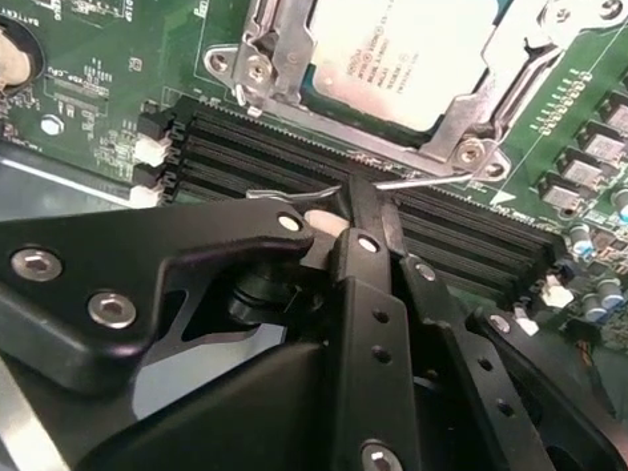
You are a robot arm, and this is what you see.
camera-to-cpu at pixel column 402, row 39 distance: 14.2 centimeters.
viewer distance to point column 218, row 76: 16.6 centimeters.
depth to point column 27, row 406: 6.5 centimeters.
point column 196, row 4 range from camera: 15.2 centimeters.
